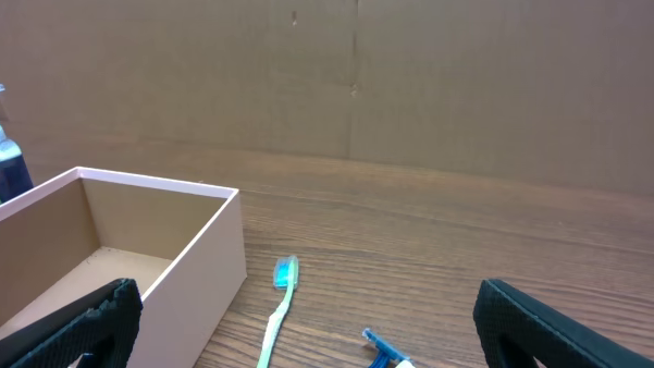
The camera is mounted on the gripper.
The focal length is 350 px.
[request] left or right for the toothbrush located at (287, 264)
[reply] left
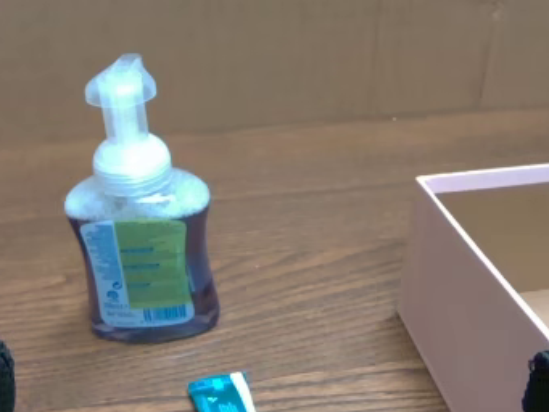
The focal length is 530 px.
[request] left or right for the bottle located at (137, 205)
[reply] left
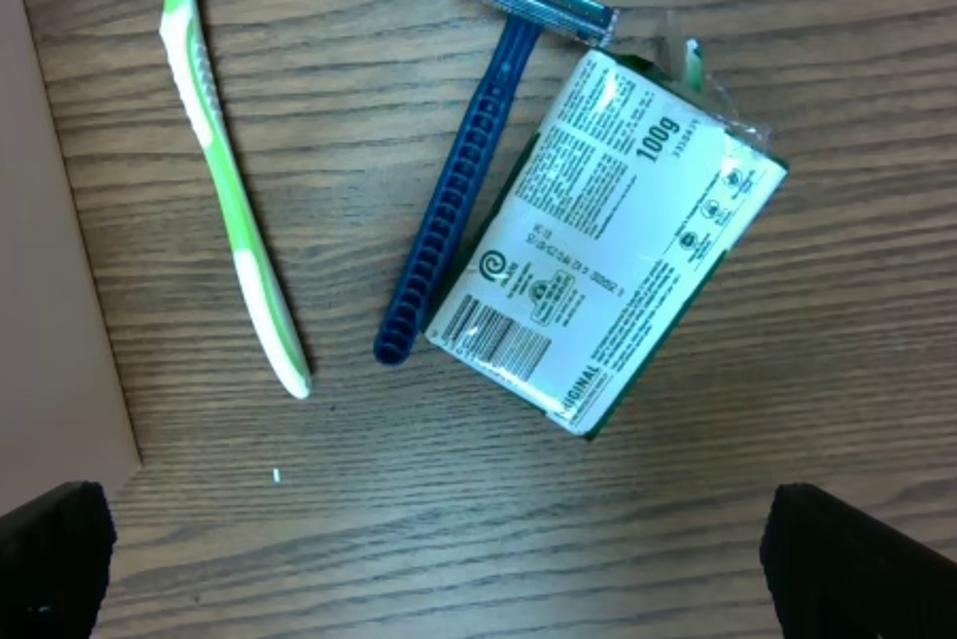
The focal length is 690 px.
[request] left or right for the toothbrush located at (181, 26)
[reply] left
